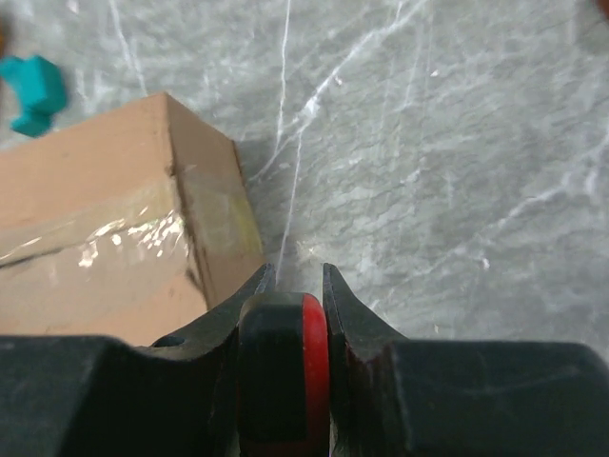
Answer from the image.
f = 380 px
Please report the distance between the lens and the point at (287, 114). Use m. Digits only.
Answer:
0.322
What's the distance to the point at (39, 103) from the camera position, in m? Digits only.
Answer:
0.360
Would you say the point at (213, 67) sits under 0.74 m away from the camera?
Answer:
Yes.
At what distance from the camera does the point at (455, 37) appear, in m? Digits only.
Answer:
0.295
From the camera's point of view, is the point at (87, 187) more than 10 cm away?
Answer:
Yes.
